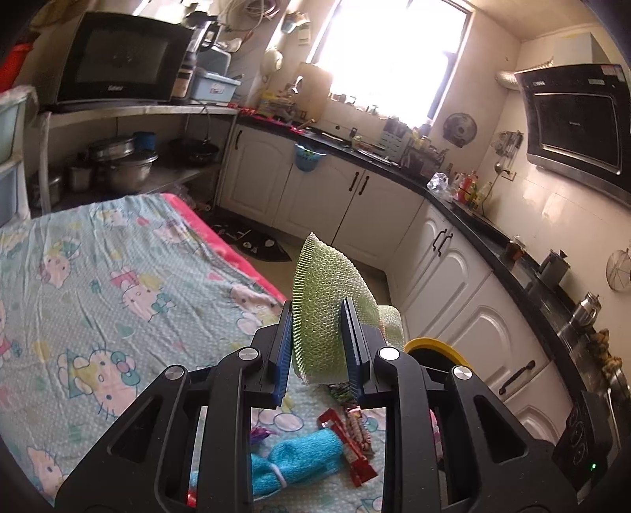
When the spot at pixel (191, 137) and the spot at pixel (348, 324) are compared by distance to the camera, the closer is the spot at pixel (348, 324).
The camera is separated from the spot at pixel (355, 84) by 1.6m.
The spot at pixel (411, 95) sits 1.6m from the camera.
The spot at pixel (265, 167) has a depth from the camera of 1.4m.
The distance separating the spot at pixel (355, 84) and the spot at pixel (265, 167) is roughly 1.1m.
From the spot at pixel (320, 244) to the spot at pixel (226, 242) it is 1.4m.
Measured from the camera, the spot at pixel (226, 242) sits behind the spot at pixel (320, 244) by 1.3m.
